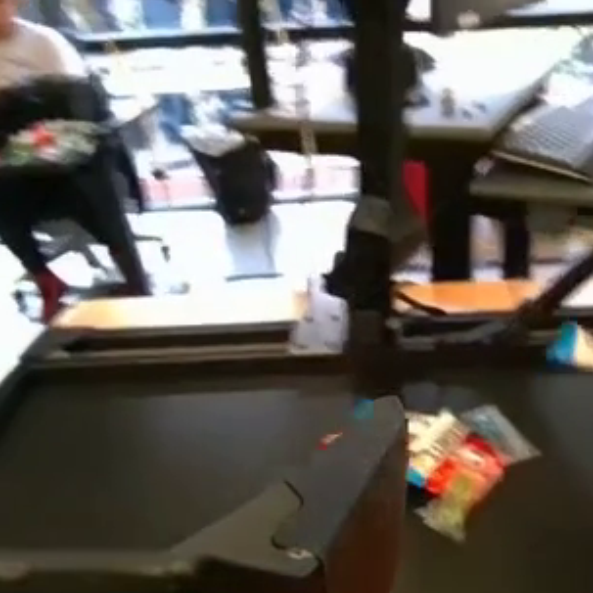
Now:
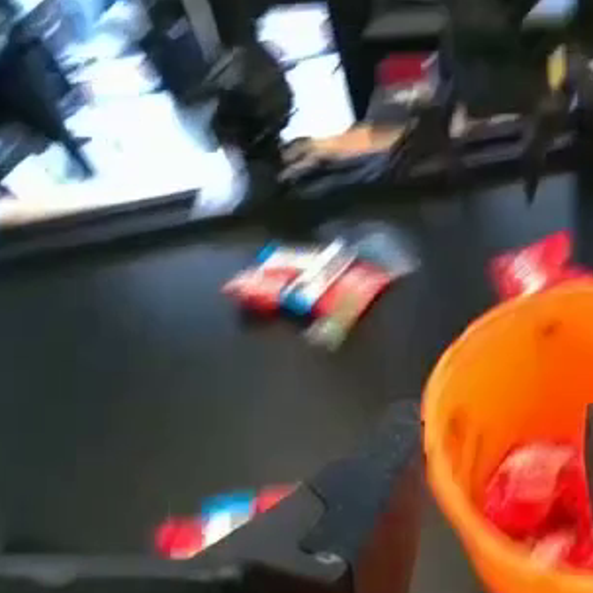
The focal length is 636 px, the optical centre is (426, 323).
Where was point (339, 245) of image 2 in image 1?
[451, 414]
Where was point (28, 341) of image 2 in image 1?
[90, 468]
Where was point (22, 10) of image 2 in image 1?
[115, 118]
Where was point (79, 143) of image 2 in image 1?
[135, 245]
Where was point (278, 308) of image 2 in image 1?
hidden
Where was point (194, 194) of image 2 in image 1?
[290, 327]
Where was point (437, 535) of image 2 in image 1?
out of view
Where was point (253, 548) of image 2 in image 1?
on the gripper
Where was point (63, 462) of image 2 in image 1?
out of view
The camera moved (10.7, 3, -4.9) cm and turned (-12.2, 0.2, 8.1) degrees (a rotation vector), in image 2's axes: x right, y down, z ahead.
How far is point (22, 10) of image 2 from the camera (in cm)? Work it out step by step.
Same point in image 1: (115, 118)
Lens distortion: too large to triangulate
Estimated depth ≈ 187.8 cm
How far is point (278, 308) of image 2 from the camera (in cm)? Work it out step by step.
Same point in image 1: hidden, so can't triangulate
Estimated depth ≈ 58.6 cm
